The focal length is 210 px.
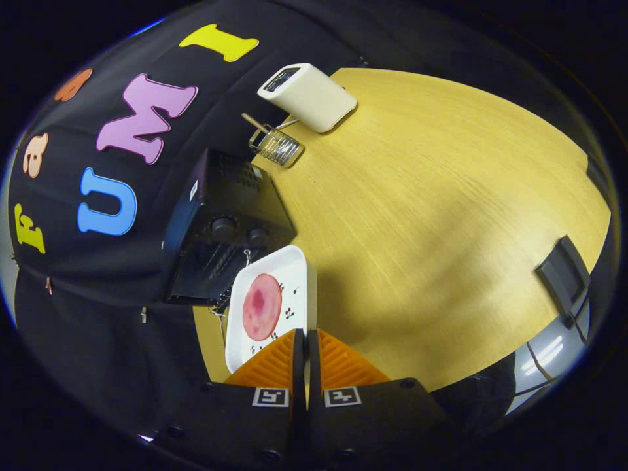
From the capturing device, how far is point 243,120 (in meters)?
0.642

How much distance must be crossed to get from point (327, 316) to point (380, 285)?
103 millimetres

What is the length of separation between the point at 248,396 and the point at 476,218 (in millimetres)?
281

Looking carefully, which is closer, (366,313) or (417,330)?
(417,330)

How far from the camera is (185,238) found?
0.289 meters

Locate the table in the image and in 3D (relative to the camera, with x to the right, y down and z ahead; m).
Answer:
(441, 215), at (0.161, -0.030, 0.235)

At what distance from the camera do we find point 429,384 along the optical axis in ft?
0.559

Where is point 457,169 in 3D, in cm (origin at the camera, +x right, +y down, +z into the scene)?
(19.3, -10.4, 22.9)

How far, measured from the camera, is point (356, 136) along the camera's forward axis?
0.371m

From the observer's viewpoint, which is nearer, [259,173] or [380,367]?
[380,367]

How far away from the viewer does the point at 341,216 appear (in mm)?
346

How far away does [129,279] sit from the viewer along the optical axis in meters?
0.768

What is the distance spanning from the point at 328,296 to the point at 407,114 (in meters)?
0.390

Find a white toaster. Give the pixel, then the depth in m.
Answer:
[307,97], 0.315 m

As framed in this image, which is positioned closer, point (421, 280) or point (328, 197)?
point (421, 280)

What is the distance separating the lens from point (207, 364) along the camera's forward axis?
1.821ft

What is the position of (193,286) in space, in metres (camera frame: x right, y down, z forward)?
(-0.265, 0.127, 0.405)

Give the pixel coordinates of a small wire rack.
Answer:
(277,145)

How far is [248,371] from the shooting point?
84 millimetres

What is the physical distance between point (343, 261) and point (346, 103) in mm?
358
